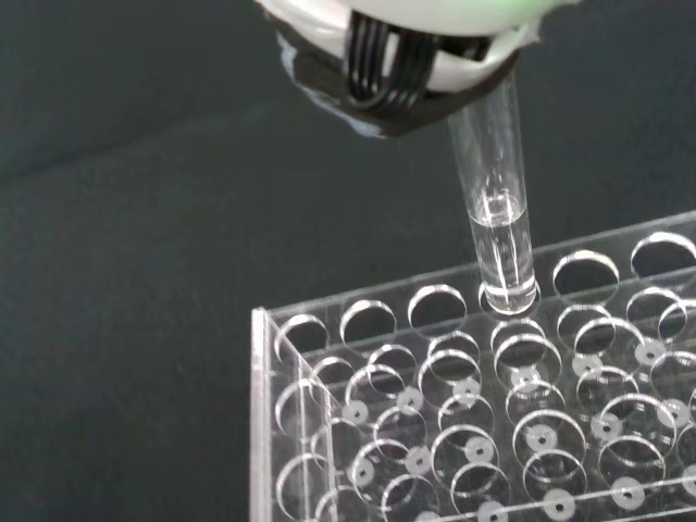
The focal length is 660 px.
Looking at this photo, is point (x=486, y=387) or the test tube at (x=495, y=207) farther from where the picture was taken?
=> It would be point (x=486, y=387).
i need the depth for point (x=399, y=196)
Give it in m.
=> 0.345 m from the camera.
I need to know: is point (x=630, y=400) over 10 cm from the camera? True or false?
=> true
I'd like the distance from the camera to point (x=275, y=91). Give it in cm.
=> Its depth is about 42.2 cm.
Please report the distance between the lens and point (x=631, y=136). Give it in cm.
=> Approximately 32.4 cm.
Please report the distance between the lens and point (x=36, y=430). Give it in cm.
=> Somewhere near 33.0 cm.
